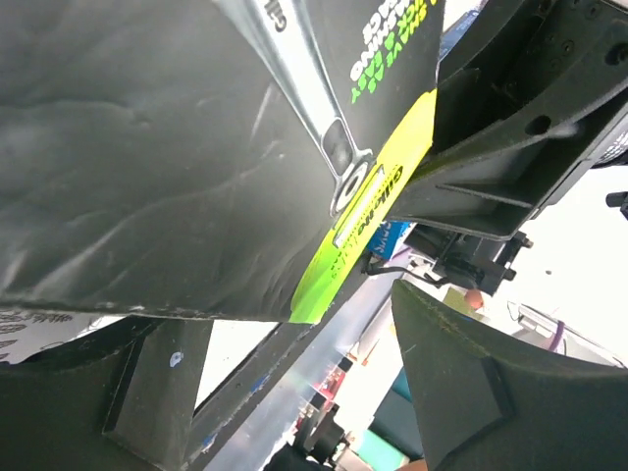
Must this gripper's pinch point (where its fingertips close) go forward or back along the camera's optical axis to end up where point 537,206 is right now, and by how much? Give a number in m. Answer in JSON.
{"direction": "forward", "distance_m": 0.032}

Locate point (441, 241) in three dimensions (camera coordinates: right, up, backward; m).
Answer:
(0.170, -0.004, -0.485)

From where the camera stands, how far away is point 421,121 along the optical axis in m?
0.141

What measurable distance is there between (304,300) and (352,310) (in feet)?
1.552

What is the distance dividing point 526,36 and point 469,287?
1.082 ft

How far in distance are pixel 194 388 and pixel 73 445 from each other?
0.061 metres

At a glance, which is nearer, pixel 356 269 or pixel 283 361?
pixel 283 361

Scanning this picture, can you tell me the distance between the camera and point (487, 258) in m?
0.450

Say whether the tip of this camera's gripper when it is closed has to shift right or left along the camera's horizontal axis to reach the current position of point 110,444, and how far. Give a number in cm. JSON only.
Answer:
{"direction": "left", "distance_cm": 3.6}

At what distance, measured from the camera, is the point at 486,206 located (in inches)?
7.91

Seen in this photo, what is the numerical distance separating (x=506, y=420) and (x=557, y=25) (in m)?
0.184

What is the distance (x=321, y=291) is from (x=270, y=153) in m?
0.086

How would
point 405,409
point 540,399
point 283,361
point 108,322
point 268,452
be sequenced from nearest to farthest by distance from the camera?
point 540,399, point 108,322, point 283,361, point 268,452, point 405,409

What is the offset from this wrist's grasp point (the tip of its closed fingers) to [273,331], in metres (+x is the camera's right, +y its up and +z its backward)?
(-0.027, -0.060, -0.177)

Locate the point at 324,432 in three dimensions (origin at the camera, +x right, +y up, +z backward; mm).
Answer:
(47, -500, -990)

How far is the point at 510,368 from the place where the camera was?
6.4 centimetres

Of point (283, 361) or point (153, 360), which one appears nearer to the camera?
point (153, 360)

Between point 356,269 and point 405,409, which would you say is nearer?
point 356,269

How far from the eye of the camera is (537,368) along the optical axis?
6.3cm

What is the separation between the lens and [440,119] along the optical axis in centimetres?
20.6

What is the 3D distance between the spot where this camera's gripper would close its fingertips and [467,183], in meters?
0.095

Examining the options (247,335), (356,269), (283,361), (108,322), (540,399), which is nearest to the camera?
(540,399)

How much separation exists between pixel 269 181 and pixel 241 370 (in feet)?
0.847

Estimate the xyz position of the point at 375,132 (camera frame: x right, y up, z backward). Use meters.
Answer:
(0.020, 0.031, -0.113)

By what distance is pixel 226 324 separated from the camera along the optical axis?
0.229 meters

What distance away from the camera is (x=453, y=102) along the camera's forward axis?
20.1 centimetres

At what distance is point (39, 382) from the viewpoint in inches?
2.06
